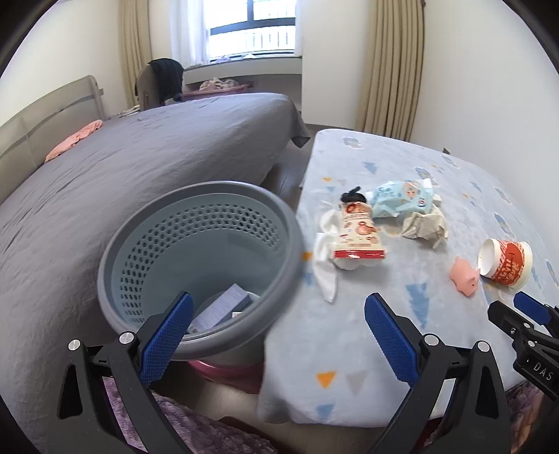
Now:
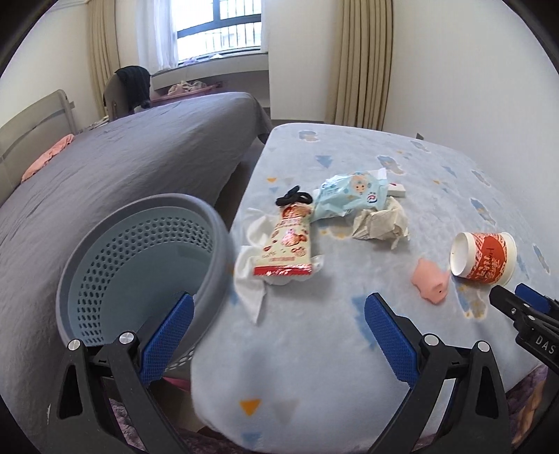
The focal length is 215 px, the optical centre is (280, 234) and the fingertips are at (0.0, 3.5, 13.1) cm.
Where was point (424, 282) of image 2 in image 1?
[460, 277]
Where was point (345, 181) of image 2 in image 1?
[398, 186]
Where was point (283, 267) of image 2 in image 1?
[362, 251]
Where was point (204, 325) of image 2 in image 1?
[281, 304]
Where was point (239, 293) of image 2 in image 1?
[317, 274]
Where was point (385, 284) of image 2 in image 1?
[429, 276]
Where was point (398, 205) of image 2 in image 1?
[439, 211]
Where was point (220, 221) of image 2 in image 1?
[290, 210]
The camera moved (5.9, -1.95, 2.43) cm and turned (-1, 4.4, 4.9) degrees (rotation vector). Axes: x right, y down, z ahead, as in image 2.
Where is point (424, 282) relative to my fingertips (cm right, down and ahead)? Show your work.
Match in image 1: (460, 277)
Lens distortion: noticeable, but triangulation still works here
With the camera's turn undone = (460, 277) rotated by (1, -4.4, -4.9) degrees = (436, 257)
Shift in y = 257 - 282 = -25 px
Pixels from centre = 257 - 234 = 23 px
Depth = (focal length * move down - pixels from centre * move ahead) / shift = (215 * (-1.95) - 23 * 2.43) / (-25) = (-419.25 - 55.89) / (-25) = -475.14 / (-25) = 19.0 cm
Right of the camera: about 15.6 cm
Down from the camera: about 5.2 cm
From the fingertips = (right, down, depth) - fingertips = (15.6, 5.2, 19.0) - (0.0, 3.5, 13.1) = (15.6, 1.7, 5.9) cm
Between the fingers? no
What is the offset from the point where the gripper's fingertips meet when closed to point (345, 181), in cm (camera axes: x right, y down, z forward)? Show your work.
Match in image 1: (398, 186)
Lens distortion: too large to triangulate
Depth: about 24.6 cm
Right of the camera: about 7.9 cm
Down from the camera: about -6.4 cm
From the fingertips = (right, down, depth) - fingertips = (7.9, -6.4, 24.6) - (0.0, 3.5, 13.1) = (7.9, -9.9, 11.5) cm
Between the fingers? no
